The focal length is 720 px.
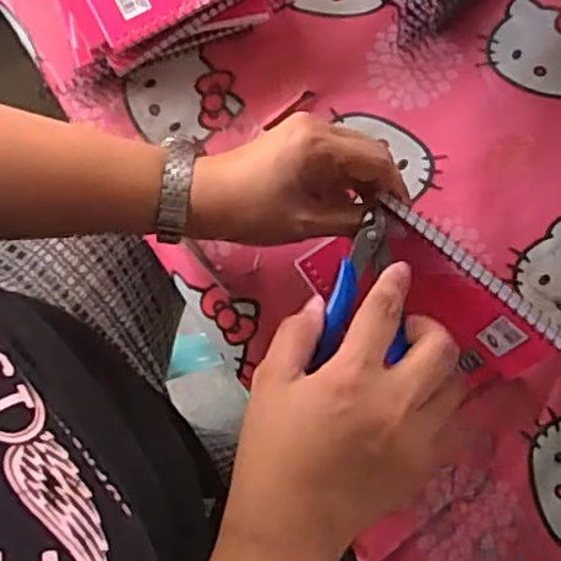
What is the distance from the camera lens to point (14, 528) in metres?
0.24

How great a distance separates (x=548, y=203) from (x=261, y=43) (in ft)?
0.75

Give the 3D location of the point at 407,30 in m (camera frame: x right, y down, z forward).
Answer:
(0.090, -0.176, 0.501)

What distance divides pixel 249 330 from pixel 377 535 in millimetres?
152

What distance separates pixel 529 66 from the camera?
0.49 meters

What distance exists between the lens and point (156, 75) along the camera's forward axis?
0.51m

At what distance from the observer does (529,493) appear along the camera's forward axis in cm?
44.7

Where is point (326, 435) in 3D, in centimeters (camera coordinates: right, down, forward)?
(2.1, 7.0, 32.8)

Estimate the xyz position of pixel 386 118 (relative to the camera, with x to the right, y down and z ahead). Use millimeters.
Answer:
(74, -112, 494)

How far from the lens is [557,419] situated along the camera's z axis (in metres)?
0.45

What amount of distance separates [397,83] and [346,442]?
27.7 centimetres

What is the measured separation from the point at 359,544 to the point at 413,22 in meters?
0.35

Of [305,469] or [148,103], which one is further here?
[148,103]

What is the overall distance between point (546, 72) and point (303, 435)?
32.0 cm

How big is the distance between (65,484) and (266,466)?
9.9 centimetres

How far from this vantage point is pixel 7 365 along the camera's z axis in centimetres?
28.4

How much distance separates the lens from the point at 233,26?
487mm

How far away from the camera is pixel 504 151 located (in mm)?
482

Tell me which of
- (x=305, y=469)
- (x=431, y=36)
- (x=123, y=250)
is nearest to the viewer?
(x=305, y=469)

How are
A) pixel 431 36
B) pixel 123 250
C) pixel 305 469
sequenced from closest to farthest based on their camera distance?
pixel 305 469 → pixel 431 36 → pixel 123 250

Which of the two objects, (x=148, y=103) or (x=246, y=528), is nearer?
(x=246, y=528)

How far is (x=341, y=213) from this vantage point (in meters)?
0.40
